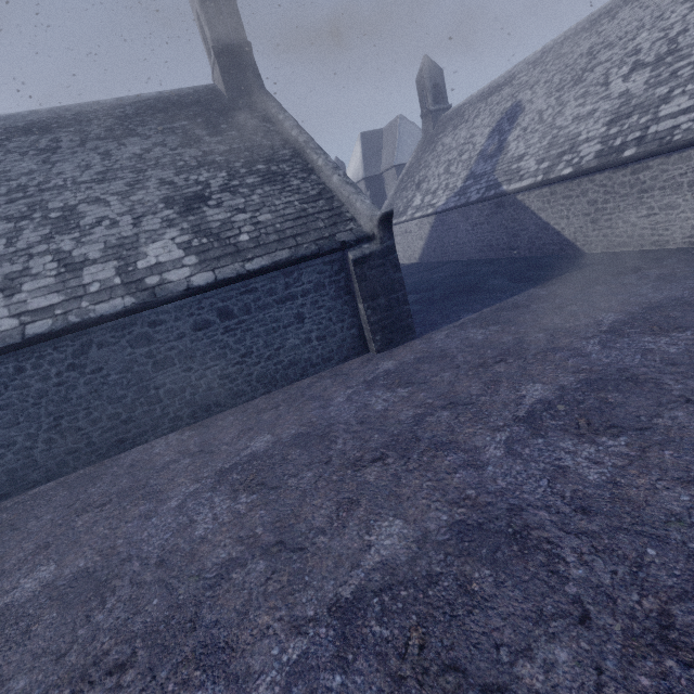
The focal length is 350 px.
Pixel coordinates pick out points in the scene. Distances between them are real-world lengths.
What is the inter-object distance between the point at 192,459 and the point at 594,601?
19.8ft

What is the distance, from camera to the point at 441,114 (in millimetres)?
25391

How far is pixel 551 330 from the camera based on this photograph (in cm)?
737

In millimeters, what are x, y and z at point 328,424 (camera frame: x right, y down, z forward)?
(-340, 1390, 6219)

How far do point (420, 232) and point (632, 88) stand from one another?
38.0 ft

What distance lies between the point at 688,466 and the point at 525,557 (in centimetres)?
198

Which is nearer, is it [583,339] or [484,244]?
[583,339]

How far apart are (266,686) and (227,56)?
15463mm

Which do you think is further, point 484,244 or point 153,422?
point 484,244

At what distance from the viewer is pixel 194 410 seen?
7.90 metres

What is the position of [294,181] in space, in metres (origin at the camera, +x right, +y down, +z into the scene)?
(-1.42, -4.48, 9.39)

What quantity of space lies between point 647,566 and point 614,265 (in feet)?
34.6

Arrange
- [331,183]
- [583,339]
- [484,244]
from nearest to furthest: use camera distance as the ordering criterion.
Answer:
1. [583,339]
2. [331,183]
3. [484,244]

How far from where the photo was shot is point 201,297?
7.52m

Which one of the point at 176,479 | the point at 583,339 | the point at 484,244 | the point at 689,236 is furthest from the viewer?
the point at 484,244

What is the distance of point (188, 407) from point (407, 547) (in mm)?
6081

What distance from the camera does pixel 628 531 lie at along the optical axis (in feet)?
9.91

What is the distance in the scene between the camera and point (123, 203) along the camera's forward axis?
8.55 metres

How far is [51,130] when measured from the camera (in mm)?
10242

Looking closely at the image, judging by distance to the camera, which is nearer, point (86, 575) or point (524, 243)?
point (86, 575)

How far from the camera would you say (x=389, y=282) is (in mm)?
8625

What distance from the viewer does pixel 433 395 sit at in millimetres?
6168

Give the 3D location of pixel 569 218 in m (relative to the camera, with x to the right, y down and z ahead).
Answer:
(8.36, -4.82, 13.02)
